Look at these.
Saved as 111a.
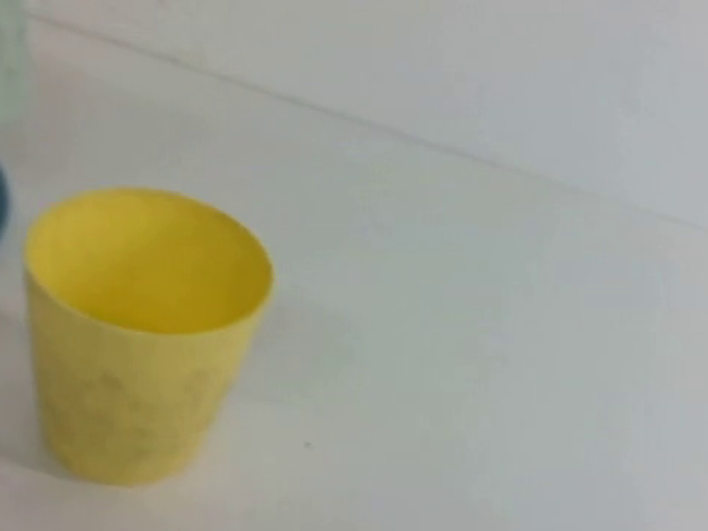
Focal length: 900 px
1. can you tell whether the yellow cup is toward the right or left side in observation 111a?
left
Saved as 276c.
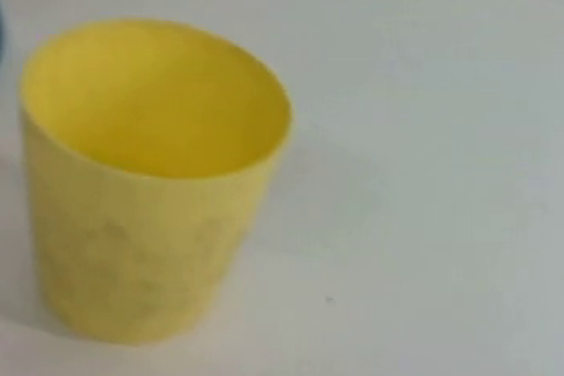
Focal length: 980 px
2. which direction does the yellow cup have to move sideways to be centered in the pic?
right
